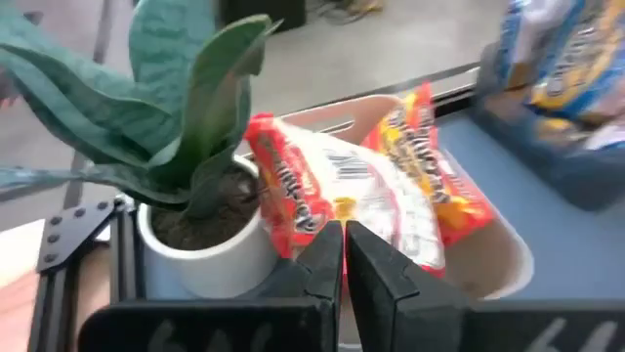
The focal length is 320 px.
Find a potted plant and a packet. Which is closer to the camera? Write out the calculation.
Potted plant: at (154, 125), depth ≈ 19.3 cm
Packet: at (402, 137), depth ≈ 23.4 cm
Comparison: 19.3 < 23.4
Closer: potted plant
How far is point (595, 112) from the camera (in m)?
0.315
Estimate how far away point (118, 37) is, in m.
2.579
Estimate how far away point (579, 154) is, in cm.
28.2
